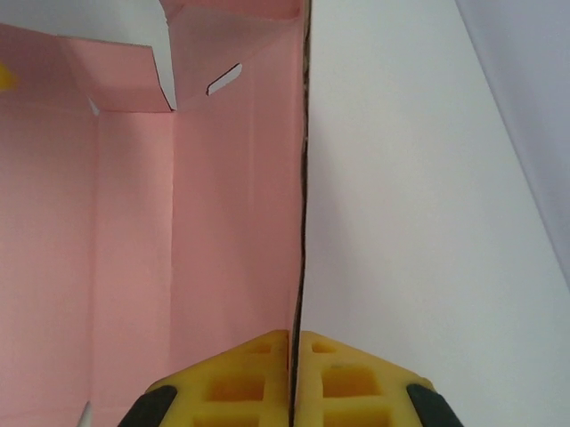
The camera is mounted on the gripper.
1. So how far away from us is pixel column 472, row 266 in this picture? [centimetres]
33.3
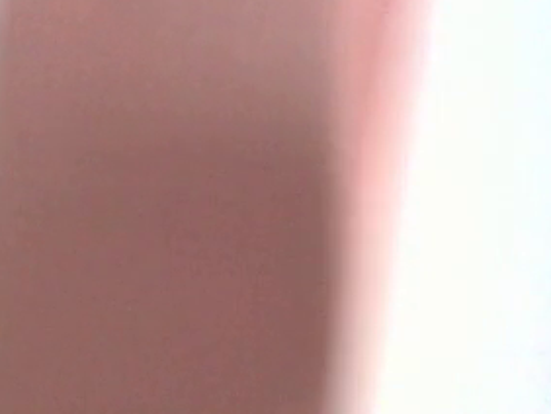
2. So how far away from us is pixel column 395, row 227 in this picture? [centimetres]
26.7
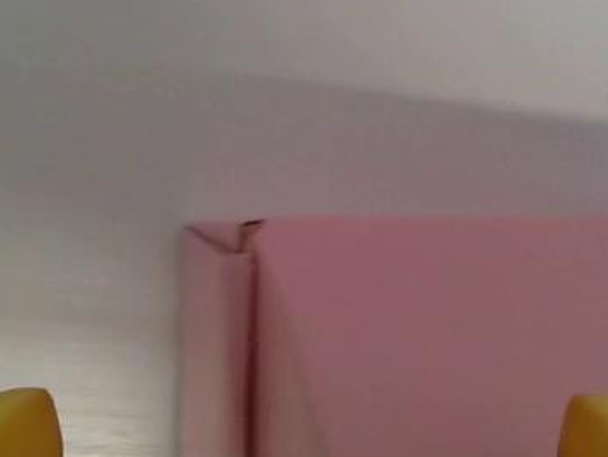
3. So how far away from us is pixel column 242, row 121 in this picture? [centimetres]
15.7
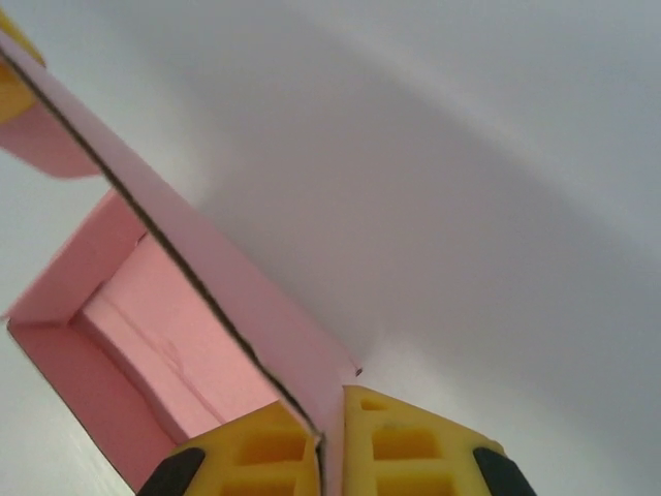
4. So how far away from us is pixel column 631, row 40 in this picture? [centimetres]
26.4
